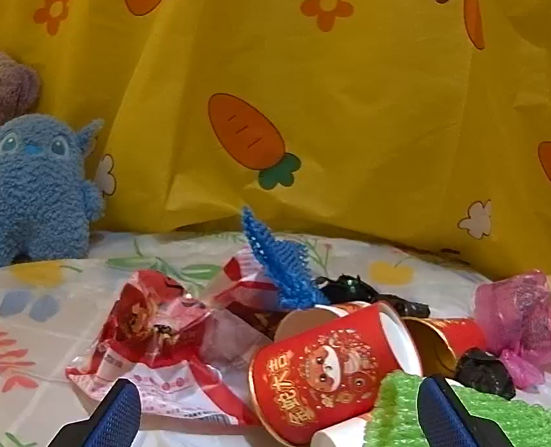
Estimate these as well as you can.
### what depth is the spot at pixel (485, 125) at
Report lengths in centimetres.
approx. 48.3 cm

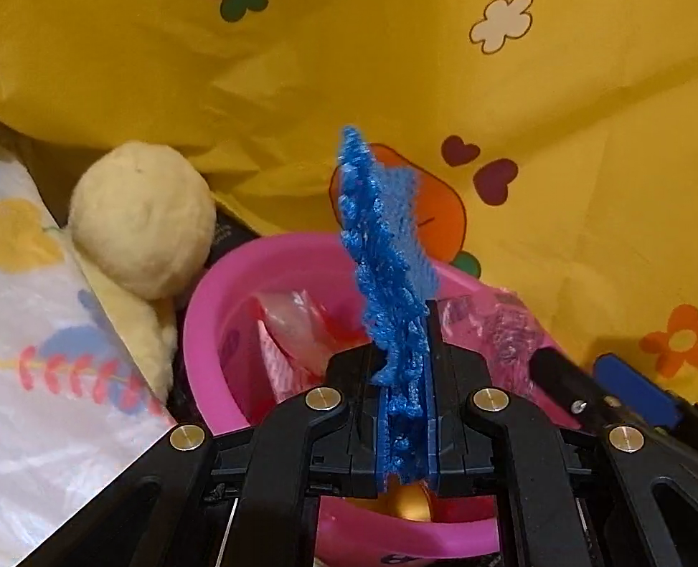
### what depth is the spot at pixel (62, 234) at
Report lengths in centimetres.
approx. 28.5 cm

